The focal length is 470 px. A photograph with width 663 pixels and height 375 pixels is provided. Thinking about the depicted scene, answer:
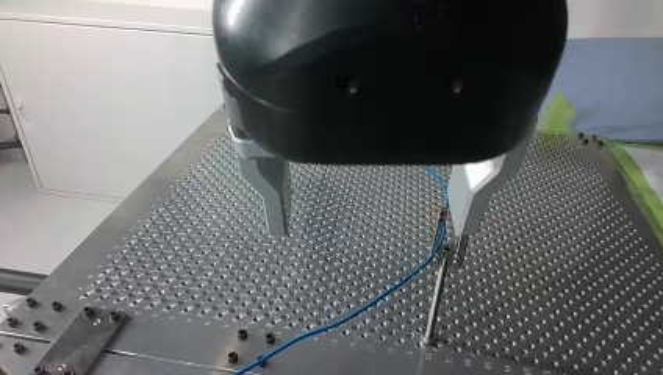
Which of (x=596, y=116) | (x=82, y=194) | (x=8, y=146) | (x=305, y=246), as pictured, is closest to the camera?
(x=305, y=246)

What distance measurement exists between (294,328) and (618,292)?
40.4 cm

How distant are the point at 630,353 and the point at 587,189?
37.2 centimetres

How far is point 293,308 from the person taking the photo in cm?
54.5

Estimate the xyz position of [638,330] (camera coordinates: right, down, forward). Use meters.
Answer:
(0.344, 0.146, 0.542)

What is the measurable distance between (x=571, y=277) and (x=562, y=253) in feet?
0.17

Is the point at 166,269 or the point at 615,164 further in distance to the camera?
the point at 615,164

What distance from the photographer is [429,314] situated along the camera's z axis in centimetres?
54.5

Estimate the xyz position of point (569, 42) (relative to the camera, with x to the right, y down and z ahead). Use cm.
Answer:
(65.8, -45.1, 134.8)

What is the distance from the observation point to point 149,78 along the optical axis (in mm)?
1617

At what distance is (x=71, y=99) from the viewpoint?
1715mm

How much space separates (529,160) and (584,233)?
0.775ft

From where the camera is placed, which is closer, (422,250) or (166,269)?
(166,269)

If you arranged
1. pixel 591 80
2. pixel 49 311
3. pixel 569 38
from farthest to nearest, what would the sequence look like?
pixel 569 38 > pixel 591 80 > pixel 49 311

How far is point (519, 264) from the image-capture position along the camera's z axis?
0.63m

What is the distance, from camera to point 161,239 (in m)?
0.64

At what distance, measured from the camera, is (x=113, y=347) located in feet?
1.60

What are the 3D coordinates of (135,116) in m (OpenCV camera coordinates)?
(-0.722, -0.308, 1.708)

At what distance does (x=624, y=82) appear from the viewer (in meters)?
1.18

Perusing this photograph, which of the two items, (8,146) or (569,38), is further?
(8,146)

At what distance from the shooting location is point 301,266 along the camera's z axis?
608mm

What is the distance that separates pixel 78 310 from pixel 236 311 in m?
0.17

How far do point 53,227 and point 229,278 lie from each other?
155.8 centimetres
